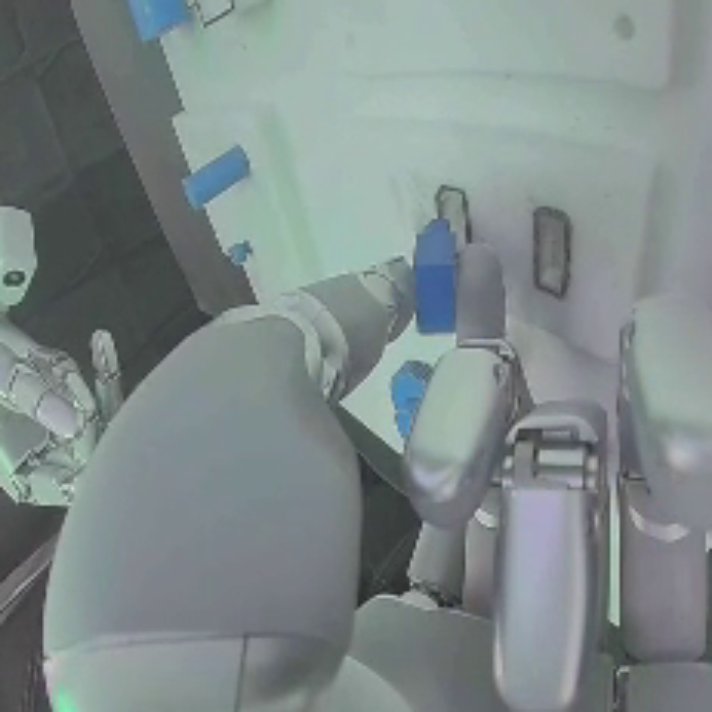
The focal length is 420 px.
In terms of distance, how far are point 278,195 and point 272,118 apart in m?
0.034

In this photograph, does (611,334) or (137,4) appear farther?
(137,4)

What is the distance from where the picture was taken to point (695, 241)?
0.263 ft

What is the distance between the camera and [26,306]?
3.015 ft

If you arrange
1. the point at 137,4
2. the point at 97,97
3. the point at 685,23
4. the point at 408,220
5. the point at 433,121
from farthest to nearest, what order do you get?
the point at 97,97 → the point at 137,4 → the point at 408,220 → the point at 433,121 → the point at 685,23

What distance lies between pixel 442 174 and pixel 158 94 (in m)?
0.353

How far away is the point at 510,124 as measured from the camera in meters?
0.106

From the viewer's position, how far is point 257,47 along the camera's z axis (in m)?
0.185

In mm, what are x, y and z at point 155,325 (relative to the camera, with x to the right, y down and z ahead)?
(-643, -81, 1270)

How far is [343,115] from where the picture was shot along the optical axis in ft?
0.533

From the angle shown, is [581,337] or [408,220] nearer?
[581,337]

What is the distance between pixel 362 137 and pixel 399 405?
0.391 feet

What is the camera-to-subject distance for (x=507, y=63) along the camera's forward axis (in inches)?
3.61

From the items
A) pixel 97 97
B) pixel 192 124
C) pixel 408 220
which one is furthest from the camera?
pixel 97 97

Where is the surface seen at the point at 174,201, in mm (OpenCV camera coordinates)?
(-240, -161, 513)

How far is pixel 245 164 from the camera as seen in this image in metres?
0.225

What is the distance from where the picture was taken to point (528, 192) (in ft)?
0.353

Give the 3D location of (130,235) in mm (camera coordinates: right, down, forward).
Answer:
(-650, -276, 1105)

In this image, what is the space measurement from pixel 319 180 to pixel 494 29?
12.5 cm

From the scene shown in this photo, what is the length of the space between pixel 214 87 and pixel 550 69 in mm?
227

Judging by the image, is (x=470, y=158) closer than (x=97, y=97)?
Yes

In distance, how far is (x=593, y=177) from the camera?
0.089 m

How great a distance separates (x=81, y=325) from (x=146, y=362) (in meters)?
0.240
